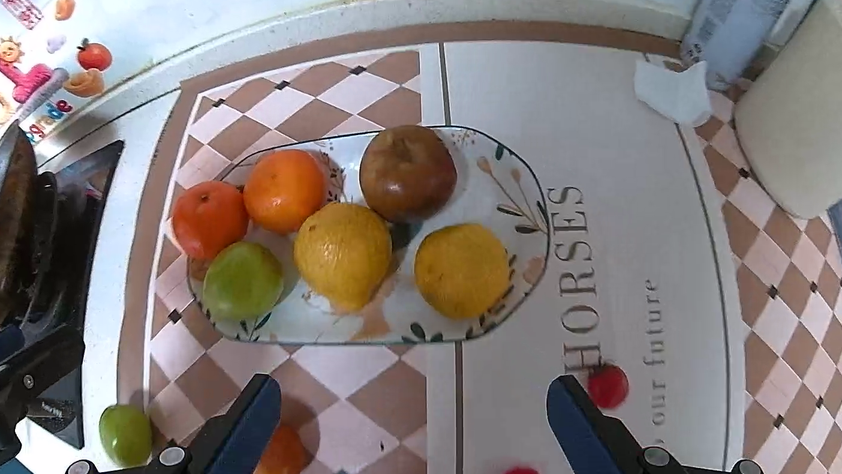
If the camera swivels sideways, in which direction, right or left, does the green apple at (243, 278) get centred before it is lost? left
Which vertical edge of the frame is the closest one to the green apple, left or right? left
